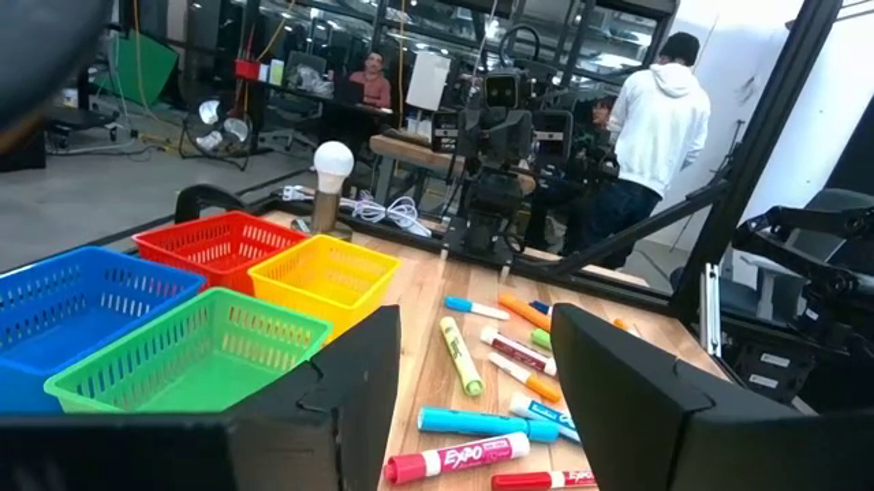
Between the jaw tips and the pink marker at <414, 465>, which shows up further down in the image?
The pink marker at <414, 465>.
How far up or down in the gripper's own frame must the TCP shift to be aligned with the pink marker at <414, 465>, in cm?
19.0 cm down.
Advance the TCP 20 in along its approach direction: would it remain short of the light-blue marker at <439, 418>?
No.
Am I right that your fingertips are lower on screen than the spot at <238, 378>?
No.
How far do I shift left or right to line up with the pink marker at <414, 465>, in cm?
2.8 cm left.
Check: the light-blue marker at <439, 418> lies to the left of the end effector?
Yes.
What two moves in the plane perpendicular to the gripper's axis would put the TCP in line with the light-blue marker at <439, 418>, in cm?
1.1 cm left, 19.4 cm down.
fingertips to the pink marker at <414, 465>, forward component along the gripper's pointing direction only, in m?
~0.140 m.
